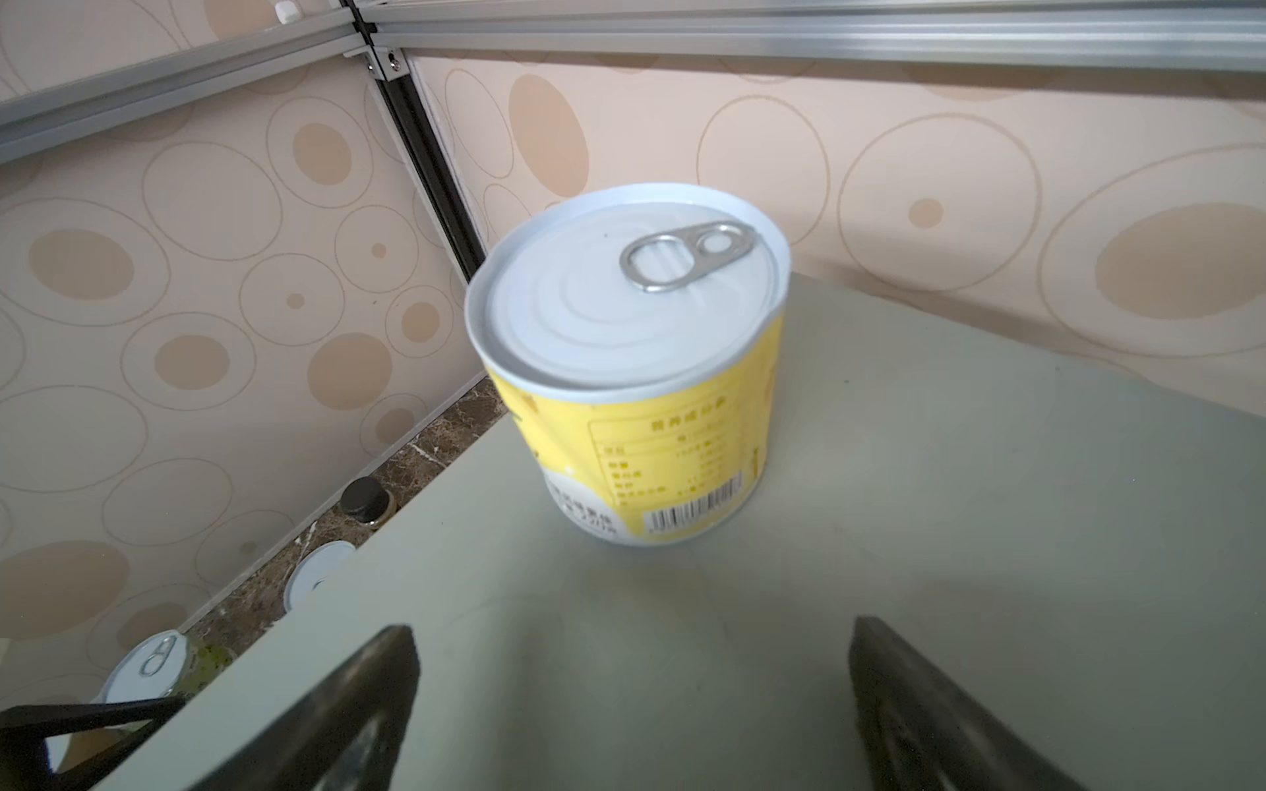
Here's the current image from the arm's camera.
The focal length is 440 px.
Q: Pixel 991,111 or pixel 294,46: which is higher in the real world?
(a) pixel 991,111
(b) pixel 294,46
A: (b) pixel 294,46
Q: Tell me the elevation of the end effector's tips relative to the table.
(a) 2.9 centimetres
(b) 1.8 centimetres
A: (b) 1.8 centimetres
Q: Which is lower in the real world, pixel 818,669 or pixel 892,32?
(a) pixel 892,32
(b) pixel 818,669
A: (b) pixel 818,669
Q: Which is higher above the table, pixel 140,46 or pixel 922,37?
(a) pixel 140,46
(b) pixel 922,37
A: (a) pixel 140,46
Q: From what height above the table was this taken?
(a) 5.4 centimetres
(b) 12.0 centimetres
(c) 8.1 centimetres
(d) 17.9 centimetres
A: (b) 12.0 centimetres
